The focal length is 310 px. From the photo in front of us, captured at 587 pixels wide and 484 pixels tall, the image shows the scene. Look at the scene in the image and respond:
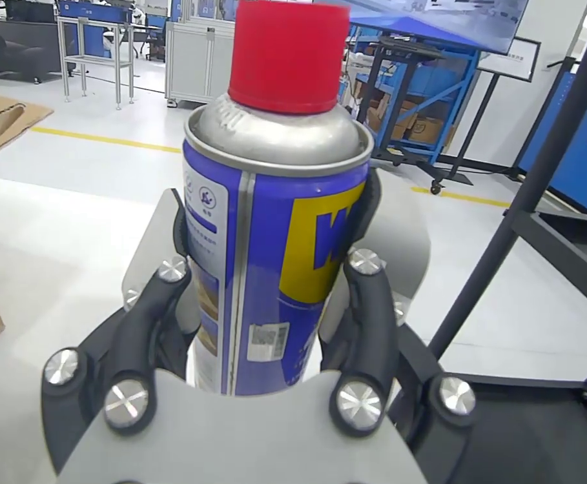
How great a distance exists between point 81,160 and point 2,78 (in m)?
2.485

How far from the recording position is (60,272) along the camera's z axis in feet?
1.156

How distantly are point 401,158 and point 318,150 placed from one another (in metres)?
2.712

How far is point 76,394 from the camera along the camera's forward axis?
0.065m

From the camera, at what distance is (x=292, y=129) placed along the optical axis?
3.22 inches

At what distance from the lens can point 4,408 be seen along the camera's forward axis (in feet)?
0.769

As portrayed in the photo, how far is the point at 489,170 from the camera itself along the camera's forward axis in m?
3.150

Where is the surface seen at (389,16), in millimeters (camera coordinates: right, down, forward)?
(662, -1530, 1916)

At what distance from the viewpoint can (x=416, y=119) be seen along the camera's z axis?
9.177ft

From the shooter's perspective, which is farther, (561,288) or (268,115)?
(561,288)

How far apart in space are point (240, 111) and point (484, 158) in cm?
359.9

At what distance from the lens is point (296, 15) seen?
0.220ft

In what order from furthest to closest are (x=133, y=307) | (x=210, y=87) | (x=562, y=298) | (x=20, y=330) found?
(x=210, y=87), (x=562, y=298), (x=20, y=330), (x=133, y=307)

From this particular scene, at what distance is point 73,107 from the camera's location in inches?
97.51

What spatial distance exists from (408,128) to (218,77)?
6.373 feet

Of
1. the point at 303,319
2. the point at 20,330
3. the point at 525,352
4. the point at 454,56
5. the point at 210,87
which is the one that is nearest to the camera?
the point at 303,319

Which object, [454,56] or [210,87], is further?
[210,87]

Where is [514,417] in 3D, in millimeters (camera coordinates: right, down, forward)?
(376, 299, 584)

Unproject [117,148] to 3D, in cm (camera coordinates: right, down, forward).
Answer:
(-131.3, -68.1, 204.0)

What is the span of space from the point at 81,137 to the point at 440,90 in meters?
2.991

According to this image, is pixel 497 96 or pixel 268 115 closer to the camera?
pixel 268 115

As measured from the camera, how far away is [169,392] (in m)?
0.064
